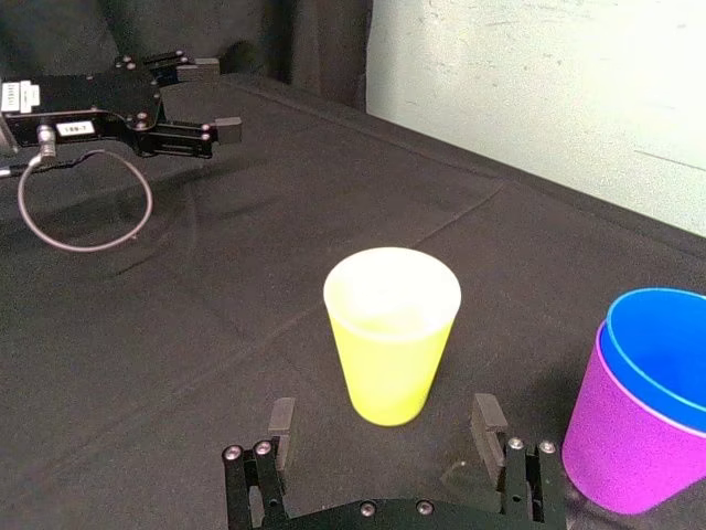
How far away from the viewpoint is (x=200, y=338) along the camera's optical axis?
29.3 cm

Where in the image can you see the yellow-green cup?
[392,332]

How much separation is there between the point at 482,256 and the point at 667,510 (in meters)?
0.202

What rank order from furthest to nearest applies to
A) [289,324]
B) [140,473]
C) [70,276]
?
[70,276], [289,324], [140,473]

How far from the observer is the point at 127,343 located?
290 millimetres

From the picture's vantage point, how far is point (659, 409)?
0.487 feet

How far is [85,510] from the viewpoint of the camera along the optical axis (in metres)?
0.208

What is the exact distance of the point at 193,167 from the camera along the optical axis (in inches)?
19.41

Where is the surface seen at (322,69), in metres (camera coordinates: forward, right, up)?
(0.842, -0.068, 0.395)

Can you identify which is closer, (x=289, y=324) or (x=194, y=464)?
(x=194, y=464)

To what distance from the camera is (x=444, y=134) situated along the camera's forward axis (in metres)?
0.865

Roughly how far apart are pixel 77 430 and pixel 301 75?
778 millimetres

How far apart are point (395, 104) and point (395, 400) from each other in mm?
830

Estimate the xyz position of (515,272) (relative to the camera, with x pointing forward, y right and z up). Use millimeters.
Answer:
(339, 124, 0)

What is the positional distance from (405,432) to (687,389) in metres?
0.135

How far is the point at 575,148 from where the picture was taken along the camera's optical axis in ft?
2.228

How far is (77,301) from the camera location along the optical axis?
323 millimetres

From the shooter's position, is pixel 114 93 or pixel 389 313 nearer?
pixel 389 313
